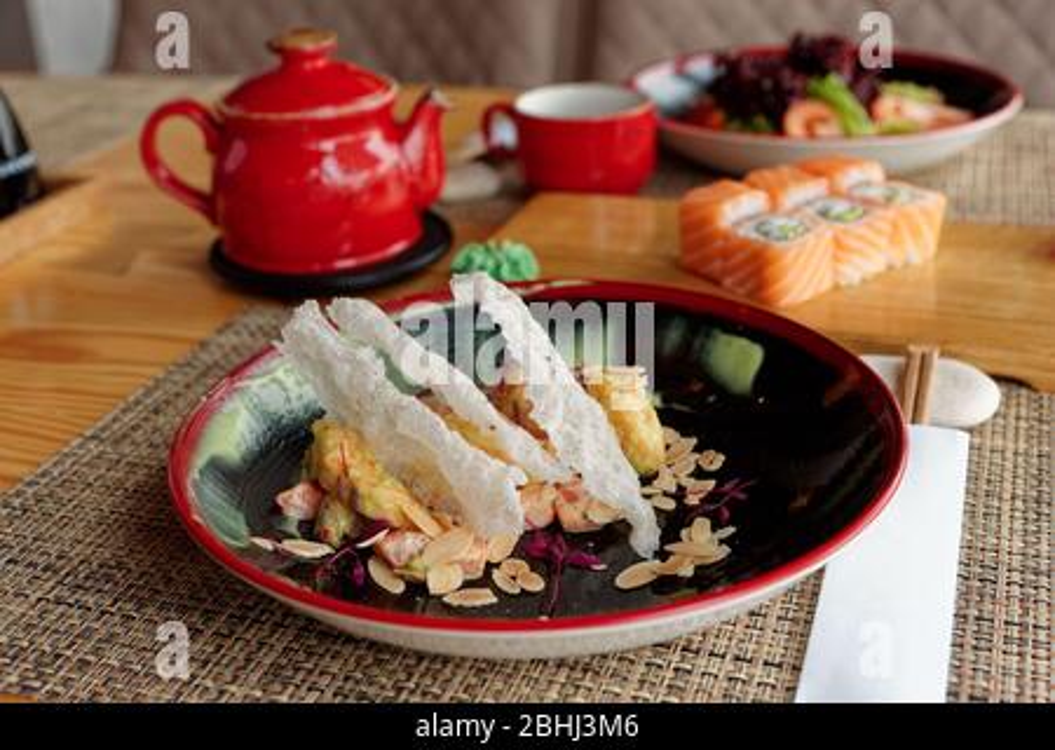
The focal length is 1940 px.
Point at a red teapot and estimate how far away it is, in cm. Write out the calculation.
Position in the image: (310, 162)
Opposite edges: (141, 155), (441, 169)
Span in pixels = √((441 − 141)² + (169 − 155)²) = 300 px
Real span ≈ 17.7 cm
Distance from the camera = focal length × real span ÷ span in pixels = 1940 × 17.7 ÷ 300 = 114.5 cm
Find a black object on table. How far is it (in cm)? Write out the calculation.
Position in the image: (341, 280)
Opposite edges: (223, 277), (448, 249)
Span in pixels = √((448 − 223)² + (277 − 249)²) = 227 px
Real span ≈ 13.6 cm
Distance from the camera = focal length × real span ÷ span in pixels = 1940 × 13.6 ÷ 227 = 116.2 cm
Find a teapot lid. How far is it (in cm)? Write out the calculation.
Position in the image: (308, 83)
Opposite edges: (223, 99), (390, 80)
Span in pixels = √((390 − 223)² + (99 − 80)²) = 168 px
Real span ≈ 9.8 cm
Distance from the camera = focal length × real span ÷ span in pixels = 1940 × 9.8 ÷ 168 = 113.2 cm
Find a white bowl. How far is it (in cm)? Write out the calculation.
Position in the image: (784, 151)
Opposite edges: (662, 118), (1018, 108)
Span in pixels = √((1018 − 662)² + (118 − 108)²) = 356 px
Real span ≈ 24.6 cm
Distance from the camera = focal length × real span ÷ span in pixels = 1940 × 24.6 ÷ 356 = 134.1 cm
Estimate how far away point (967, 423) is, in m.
0.981
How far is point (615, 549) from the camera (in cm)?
88.0
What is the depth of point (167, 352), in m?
1.104
